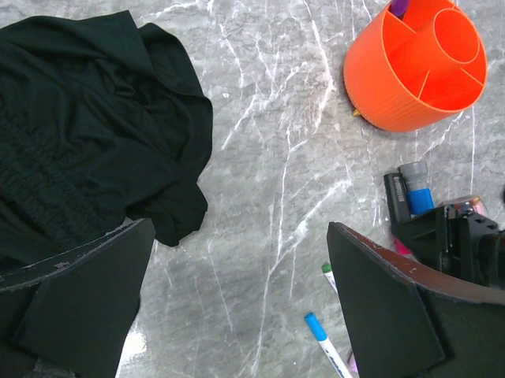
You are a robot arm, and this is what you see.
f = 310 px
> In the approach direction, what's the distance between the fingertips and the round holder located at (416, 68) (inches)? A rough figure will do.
~9 inches
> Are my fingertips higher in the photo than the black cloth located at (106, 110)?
no
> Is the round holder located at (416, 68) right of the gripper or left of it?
right
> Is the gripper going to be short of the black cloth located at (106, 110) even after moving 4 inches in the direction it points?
yes
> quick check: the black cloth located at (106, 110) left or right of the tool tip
left
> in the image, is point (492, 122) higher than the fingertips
yes
